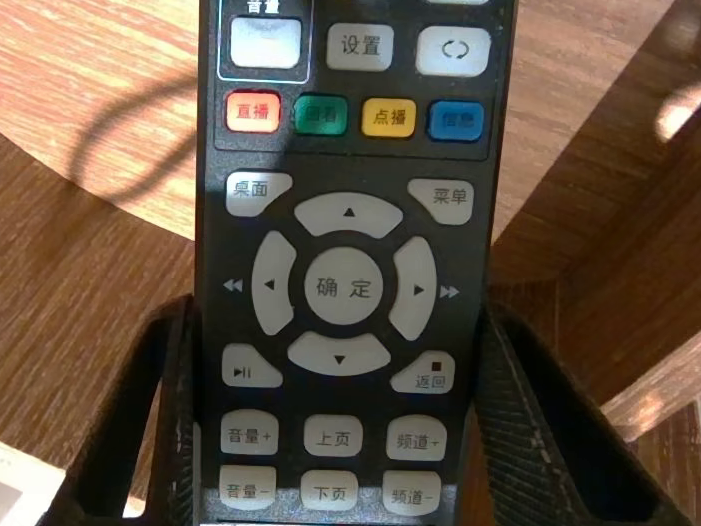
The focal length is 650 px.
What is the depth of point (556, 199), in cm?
18.2
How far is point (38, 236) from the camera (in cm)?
22.3
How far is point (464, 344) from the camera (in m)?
0.10
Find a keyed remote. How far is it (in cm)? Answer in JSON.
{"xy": [350, 157], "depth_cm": 9.8}
